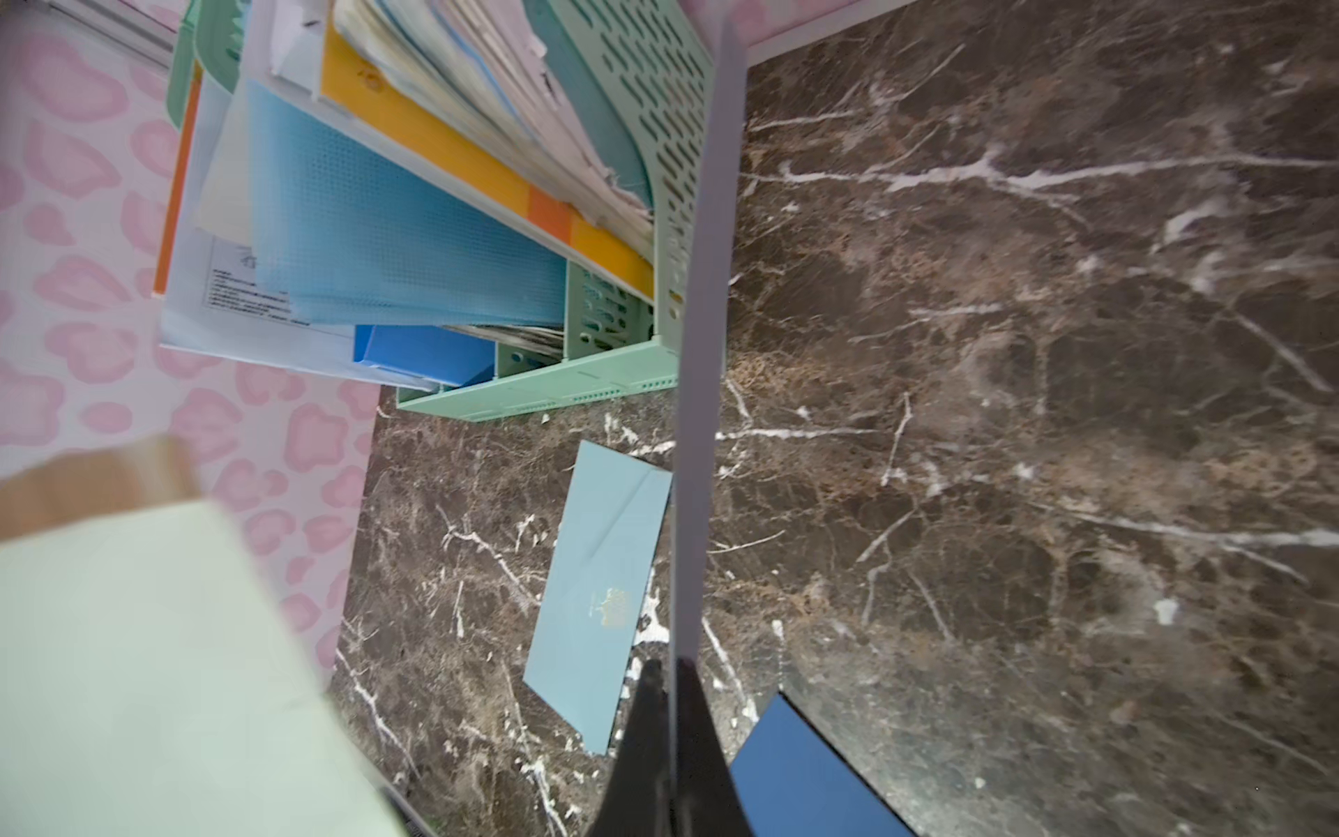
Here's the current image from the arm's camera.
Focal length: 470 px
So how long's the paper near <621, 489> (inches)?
8.7 inches.
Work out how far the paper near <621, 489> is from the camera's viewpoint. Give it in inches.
16.0 inches from the camera.
